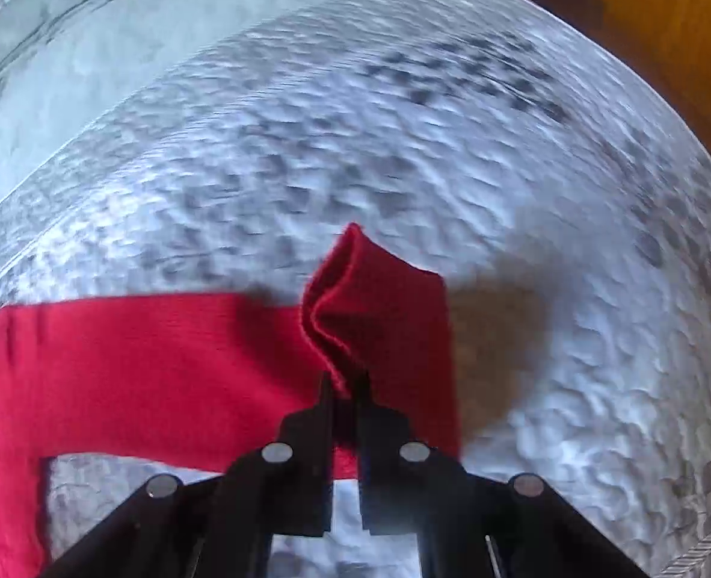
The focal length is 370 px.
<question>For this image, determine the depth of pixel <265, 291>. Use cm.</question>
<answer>The z-distance from the camera to pixel <265, 291> is 22.1 cm.</answer>
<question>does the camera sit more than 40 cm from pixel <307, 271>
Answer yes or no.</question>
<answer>No.</answer>
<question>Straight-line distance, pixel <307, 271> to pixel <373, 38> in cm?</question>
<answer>The actual distance between pixel <307, 271> and pixel <373, 38> is close to 25.7 cm.</answer>
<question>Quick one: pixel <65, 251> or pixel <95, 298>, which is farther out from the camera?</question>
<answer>Depth comparison of pixel <95, 298> and pixel <65, 251>: the farther is pixel <65, 251>.</answer>
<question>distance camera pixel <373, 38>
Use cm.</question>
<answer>The camera's distance to pixel <373, 38> comes out to 30.5 cm.</answer>
